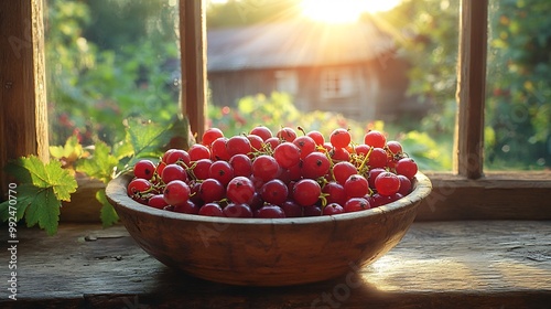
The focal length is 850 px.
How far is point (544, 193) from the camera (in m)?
0.646
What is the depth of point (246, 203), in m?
0.466
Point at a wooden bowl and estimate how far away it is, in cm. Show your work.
Pixel: (267, 240)
Edge pixels: (128, 231), (399, 240)
Apparent size = √((399 − 128)² + (240 − 231)²) = 271 px
Physical size ≈ 14.5 cm
Distance = focal length × physical size ÷ apparent size = 850 × 14.5 ÷ 271 = 45.5 cm
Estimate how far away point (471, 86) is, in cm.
63.4
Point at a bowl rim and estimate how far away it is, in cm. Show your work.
Pixel: (134, 205)
Edge pixels: (115, 205), (430, 192)
Apparent size = √((430 − 115)² + (205 − 192)²) = 315 px
Physical size ≈ 18.2 cm
Distance = focal length × physical size ÷ apparent size = 850 × 18.2 ÷ 315 = 49.1 cm
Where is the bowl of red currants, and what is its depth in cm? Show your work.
Pixel: (271, 205)
Edge pixels: (117, 212), (428, 194)
Apparent size = √((428 − 117)² + (212 − 194)²) = 312 px
Physical size ≈ 17.3 cm
Distance = focal length × physical size ÷ apparent size = 850 × 17.3 ÷ 312 = 47.1 cm
